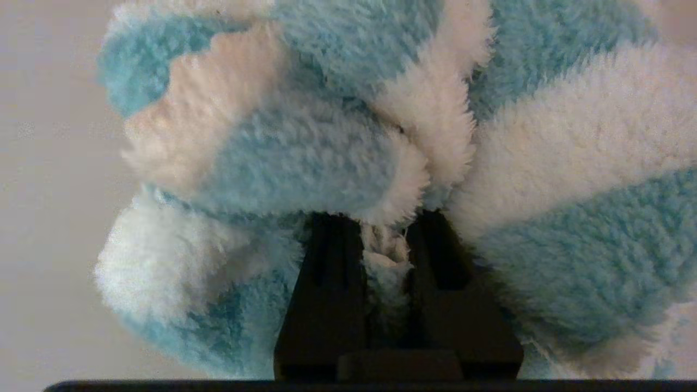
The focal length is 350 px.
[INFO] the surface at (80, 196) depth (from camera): 14 centimetres.
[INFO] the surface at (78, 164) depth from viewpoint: 14 centimetres.
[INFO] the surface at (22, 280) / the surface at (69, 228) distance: 3 centimetres.
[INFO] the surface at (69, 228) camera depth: 14 centimetres.
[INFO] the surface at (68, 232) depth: 14 centimetres.
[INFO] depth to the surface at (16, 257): 14 centimetres.
